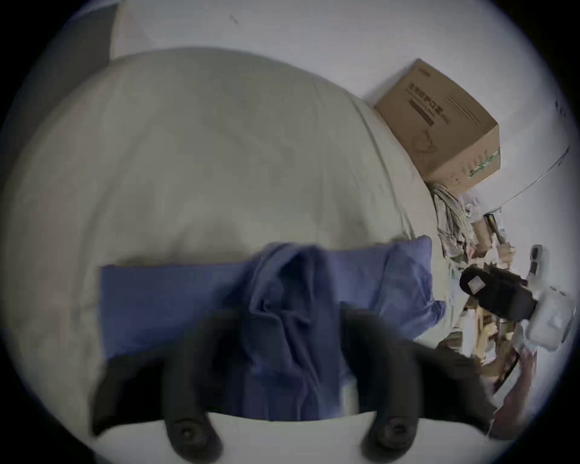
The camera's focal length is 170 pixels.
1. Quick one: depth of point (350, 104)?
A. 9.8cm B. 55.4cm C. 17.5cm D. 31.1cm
B. 55.4cm
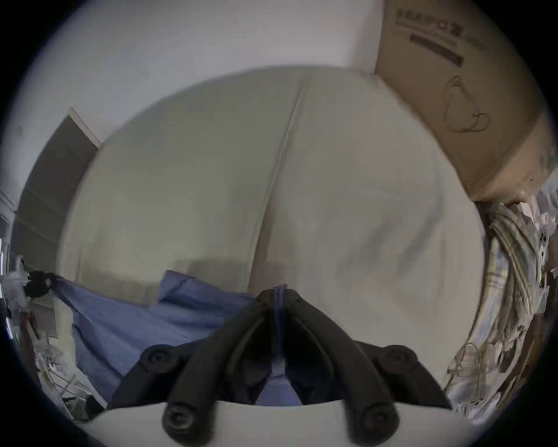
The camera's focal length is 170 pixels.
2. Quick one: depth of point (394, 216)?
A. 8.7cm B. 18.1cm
B. 18.1cm
